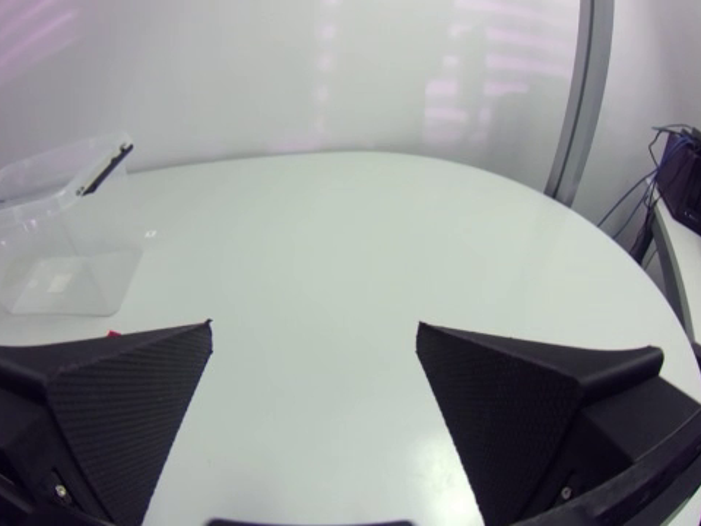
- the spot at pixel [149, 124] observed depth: 0.59 metres
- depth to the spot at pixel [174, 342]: 0.08 metres
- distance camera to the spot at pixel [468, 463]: 0.07 metres
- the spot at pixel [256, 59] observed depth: 0.55 metres
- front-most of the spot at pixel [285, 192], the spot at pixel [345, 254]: the spot at pixel [345, 254]
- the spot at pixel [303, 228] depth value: 0.48 metres
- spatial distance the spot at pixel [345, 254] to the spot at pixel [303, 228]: 0.08 metres
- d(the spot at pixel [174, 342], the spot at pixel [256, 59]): 0.65 metres
